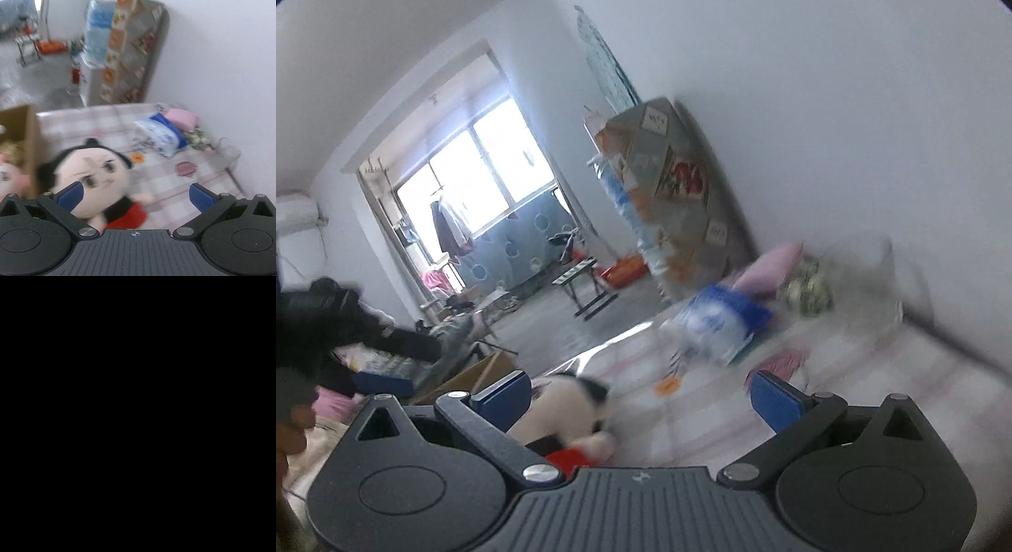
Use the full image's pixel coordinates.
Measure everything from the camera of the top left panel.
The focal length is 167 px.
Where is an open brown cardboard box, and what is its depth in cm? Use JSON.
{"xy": [23, 123], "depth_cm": 32.8}
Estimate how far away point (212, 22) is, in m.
0.381
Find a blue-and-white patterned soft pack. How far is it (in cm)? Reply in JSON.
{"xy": [162, 136], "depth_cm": 40.8}
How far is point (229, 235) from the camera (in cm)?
5.4
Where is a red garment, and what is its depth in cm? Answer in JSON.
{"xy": [129, 217], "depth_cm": 23.7}
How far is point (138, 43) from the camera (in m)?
0.570
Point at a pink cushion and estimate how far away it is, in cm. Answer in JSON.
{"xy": [182, 117], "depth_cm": 48.6}
